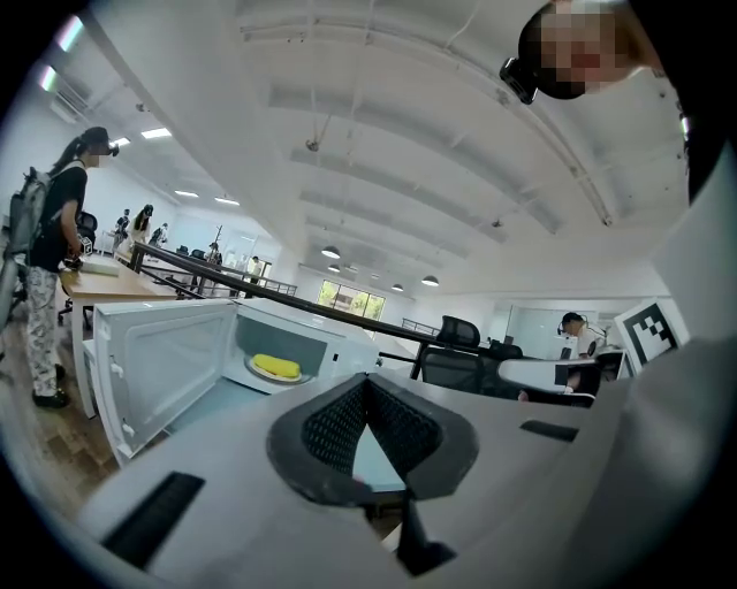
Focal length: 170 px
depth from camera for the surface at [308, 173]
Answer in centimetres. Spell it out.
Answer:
three hundred fifty-two centimetres
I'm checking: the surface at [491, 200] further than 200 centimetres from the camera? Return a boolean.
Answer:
true
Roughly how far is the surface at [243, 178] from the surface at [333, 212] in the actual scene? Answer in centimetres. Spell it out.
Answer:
two hundred eighty-six centimetres
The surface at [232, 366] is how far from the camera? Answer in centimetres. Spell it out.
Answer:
forty-two centimetres
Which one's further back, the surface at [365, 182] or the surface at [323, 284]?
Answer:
the surface at [323, 284]
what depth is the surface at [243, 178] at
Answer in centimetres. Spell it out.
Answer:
two hundred nineteen centimetres
